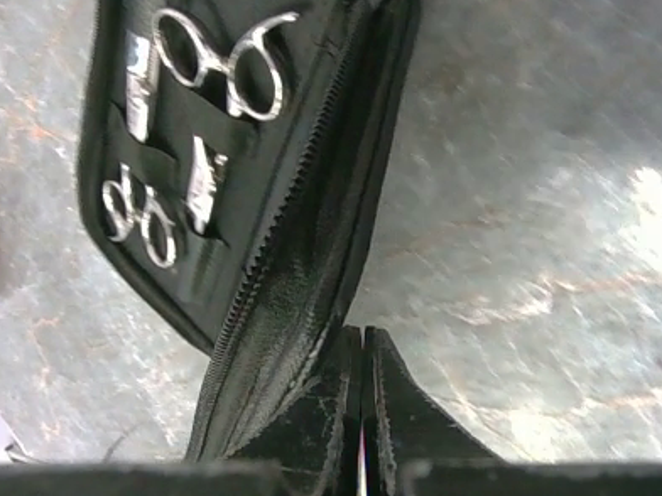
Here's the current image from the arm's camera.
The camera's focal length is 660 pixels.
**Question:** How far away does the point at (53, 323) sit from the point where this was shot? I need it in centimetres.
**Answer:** 49 cm

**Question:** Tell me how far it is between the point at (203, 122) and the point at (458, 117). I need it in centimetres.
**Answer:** 10 cm

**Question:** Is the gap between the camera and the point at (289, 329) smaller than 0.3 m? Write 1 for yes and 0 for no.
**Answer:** 1

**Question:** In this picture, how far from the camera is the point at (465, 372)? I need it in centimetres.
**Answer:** 23 cm

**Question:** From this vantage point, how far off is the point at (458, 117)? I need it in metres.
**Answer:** 0.18 m

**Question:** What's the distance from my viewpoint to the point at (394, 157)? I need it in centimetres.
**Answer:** 21 cm

